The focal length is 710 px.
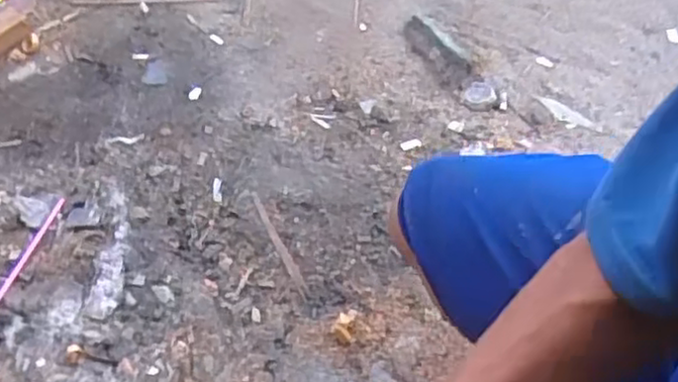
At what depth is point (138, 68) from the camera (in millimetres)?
1166

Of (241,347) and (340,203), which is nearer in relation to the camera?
(241,347)

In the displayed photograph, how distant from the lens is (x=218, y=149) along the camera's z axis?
1.054 meters

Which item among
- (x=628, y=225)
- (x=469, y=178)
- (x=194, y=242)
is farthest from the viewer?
(x=194, y=242)

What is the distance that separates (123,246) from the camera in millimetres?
961

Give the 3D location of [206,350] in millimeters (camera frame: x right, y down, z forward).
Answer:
(-159, 188, 854)

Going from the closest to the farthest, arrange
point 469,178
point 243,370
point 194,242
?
point 469,178 < point 243,370 < point 194,242

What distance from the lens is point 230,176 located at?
1025mm

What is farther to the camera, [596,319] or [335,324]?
[335,324]

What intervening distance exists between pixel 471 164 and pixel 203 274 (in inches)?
17.20

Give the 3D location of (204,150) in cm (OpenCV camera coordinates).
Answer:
(-20.3, -6.1, 105.3)

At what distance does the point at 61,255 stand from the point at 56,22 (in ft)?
1.654

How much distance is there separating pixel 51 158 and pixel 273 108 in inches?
13.62

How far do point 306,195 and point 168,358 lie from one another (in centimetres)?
28.1

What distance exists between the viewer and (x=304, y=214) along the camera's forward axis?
0.966 metres

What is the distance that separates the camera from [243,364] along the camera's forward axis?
0.841 meters

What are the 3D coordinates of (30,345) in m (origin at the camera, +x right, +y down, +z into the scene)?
(-0.382, 0.190, 0.878)

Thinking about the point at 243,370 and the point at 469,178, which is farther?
the point at 243,370

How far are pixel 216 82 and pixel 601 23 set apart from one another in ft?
2.125

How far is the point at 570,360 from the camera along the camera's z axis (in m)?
0.397

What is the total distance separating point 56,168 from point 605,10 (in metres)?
0.928

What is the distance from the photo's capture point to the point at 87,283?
0.923 meters

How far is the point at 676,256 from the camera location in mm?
359
